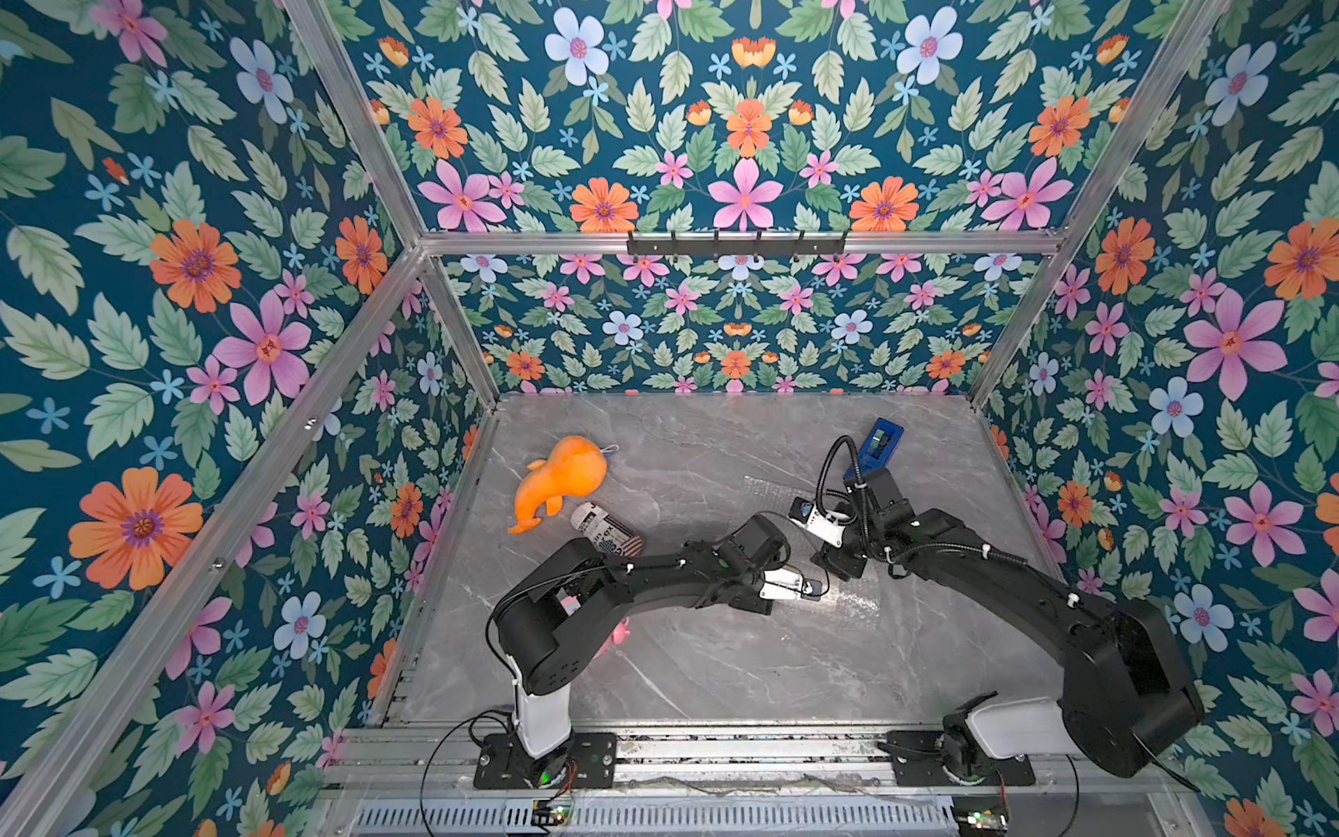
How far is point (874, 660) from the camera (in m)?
0.850
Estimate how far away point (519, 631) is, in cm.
48.6
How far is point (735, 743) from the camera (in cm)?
78.0
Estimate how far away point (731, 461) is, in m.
1.111
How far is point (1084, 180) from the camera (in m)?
0.878
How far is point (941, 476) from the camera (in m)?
1.085
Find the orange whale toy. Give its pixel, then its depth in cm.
(577, 467), 100.5 cm
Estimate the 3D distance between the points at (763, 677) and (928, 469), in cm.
56.8
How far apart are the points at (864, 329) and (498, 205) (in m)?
0.767
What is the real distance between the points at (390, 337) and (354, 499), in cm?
29.0
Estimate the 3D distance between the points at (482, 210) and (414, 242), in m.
0.141
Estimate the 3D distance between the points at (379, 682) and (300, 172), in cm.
79.6
